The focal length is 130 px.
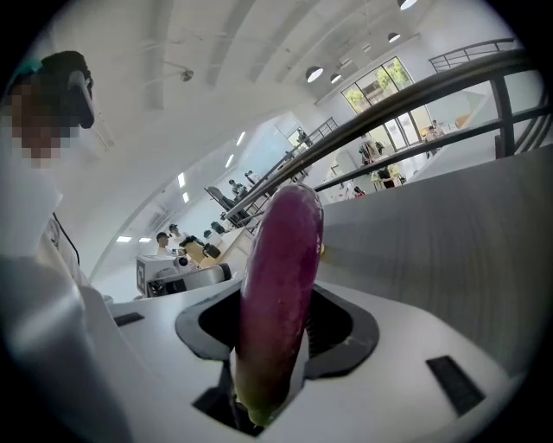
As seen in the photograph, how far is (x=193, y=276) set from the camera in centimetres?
13.8

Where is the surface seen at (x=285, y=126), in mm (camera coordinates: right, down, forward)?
(330, -3528, 4501)

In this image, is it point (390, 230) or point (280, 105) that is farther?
point (280, 105)

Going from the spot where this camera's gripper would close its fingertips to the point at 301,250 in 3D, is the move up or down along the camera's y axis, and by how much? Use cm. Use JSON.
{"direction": "up", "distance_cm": 3.4}

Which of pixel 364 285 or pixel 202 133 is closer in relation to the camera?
pixel 364 285

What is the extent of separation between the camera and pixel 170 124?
5.607 ft

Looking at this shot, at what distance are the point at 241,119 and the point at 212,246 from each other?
9.479 ft

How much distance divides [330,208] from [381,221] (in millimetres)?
259

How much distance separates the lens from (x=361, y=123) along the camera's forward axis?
0.376 metres

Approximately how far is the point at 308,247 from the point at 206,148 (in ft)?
9.299

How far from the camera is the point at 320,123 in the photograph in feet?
15.808

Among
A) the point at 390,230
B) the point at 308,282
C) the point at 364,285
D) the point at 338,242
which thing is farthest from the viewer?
the point at 338,242

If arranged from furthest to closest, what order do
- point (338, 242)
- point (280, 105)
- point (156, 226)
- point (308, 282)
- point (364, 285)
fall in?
point (156, 226)
point (280, 105)
point (338, 242)
point (364, 285)
point (308, 282)

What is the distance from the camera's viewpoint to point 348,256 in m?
0.344

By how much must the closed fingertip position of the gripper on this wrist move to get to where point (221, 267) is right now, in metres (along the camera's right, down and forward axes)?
(-0.063, 0.011, 0.045)

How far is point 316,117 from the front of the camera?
15.456ft

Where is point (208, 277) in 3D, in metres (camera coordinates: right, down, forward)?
(-0.084, 0.074, 0.142)

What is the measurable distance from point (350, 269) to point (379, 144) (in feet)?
24.375

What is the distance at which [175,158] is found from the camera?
1816mm

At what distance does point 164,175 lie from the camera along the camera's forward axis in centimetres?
170.1

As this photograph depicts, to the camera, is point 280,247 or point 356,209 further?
point 356,209

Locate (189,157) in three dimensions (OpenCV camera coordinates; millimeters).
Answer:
(-1567, -1080, 1968)

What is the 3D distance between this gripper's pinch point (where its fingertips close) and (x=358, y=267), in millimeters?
299

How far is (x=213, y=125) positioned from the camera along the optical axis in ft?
7.340

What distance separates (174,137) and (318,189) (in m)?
2.661

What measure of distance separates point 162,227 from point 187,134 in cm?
501.2

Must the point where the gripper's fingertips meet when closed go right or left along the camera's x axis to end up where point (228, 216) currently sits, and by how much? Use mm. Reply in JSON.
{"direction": "left", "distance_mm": 786}
